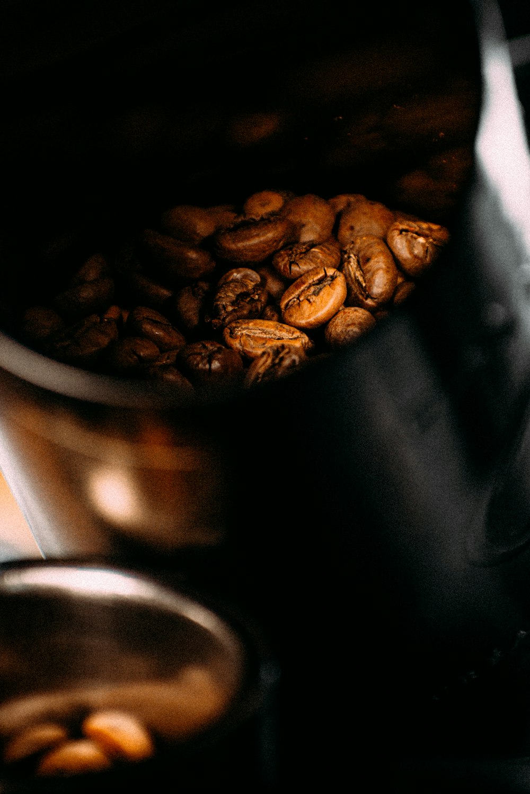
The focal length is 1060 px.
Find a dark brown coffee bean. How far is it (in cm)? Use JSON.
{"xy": [262, 336], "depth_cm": 13.3}
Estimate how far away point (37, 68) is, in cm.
14.2
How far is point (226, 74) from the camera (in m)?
0.146
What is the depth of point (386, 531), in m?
0.117
